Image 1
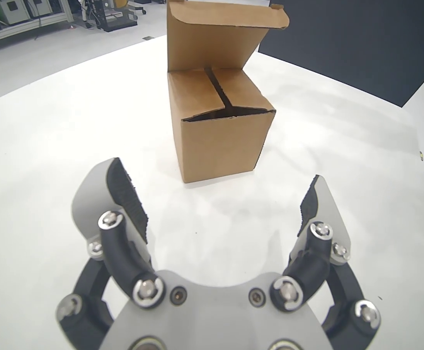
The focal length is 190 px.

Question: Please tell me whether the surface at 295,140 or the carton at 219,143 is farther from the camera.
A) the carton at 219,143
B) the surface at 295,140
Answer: B

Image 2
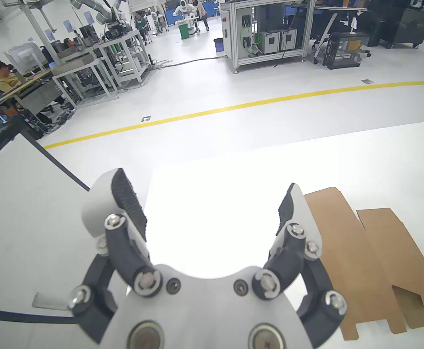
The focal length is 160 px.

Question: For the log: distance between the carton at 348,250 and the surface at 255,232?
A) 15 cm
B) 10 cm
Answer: A

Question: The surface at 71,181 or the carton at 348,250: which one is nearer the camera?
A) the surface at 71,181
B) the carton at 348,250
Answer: B

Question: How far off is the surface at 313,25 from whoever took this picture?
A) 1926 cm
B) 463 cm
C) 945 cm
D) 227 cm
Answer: D

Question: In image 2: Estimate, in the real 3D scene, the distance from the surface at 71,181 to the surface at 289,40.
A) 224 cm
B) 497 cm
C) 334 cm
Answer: C

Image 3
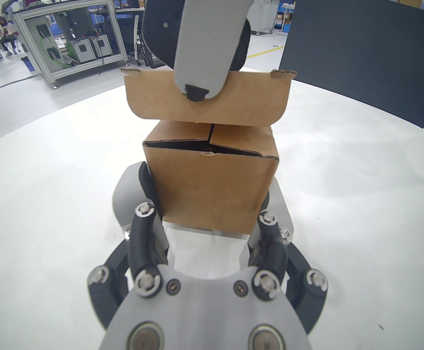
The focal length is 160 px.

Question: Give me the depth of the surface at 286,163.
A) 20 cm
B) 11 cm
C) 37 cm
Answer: A

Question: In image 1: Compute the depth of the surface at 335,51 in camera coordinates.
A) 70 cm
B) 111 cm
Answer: A

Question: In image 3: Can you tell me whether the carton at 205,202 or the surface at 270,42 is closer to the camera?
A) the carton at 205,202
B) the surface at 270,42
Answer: A

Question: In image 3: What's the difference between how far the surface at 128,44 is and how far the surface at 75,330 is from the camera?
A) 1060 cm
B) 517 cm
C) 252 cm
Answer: C

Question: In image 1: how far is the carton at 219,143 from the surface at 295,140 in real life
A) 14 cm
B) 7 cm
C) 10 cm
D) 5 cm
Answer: A

